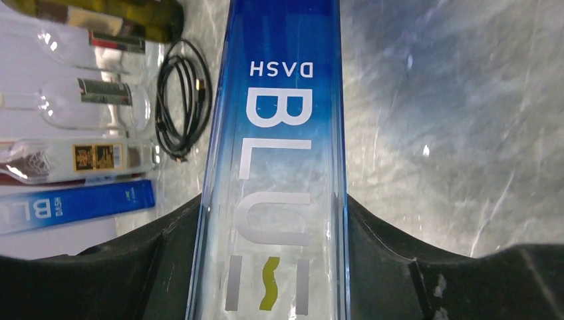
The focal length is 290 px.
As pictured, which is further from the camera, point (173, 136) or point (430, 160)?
point (173, 136)

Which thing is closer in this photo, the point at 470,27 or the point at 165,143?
the point at 470,27

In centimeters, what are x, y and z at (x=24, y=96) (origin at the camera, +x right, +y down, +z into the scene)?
(-42.0, -9.9, 45.6)

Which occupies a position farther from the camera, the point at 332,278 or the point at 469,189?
the point at 469,189

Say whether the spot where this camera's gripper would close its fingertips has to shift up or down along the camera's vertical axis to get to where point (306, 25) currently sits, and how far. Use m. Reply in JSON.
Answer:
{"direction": "up", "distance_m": 0.084}

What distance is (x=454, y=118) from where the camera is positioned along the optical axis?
7.58 inches

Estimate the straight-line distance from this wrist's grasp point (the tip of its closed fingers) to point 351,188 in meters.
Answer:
0.120

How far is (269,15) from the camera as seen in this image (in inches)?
5.75

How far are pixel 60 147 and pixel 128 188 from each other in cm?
14.4

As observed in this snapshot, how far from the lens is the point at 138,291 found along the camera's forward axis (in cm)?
6.4

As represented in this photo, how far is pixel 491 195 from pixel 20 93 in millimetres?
629

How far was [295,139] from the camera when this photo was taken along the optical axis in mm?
122

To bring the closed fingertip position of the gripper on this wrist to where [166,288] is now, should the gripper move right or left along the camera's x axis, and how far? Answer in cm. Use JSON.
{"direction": "left", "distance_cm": 2.7}

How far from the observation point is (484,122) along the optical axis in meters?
0.181

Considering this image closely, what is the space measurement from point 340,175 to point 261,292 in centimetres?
5.2

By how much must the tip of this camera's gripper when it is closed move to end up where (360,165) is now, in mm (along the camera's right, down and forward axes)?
(68, -13, 96)

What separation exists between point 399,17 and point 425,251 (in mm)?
198

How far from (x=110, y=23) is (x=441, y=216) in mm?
452

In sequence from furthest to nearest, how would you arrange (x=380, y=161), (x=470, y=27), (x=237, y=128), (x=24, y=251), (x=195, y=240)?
(x=24, y=251) → (x=380, y=161) → (x=470, y=27) → (x=237, y=128) → (x=195, y=240)

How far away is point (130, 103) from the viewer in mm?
533

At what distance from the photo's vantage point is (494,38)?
0.174 meters

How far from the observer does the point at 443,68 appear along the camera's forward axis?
0.641ft

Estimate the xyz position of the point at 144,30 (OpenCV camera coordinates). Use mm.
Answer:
(-209, -188, 420)

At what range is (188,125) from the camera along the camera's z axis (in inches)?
16.74

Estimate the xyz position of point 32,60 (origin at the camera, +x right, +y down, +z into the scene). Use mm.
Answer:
(-601, -231, 673)

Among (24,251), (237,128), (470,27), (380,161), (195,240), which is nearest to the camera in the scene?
(195,240)

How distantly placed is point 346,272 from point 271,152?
5.4 centimetres
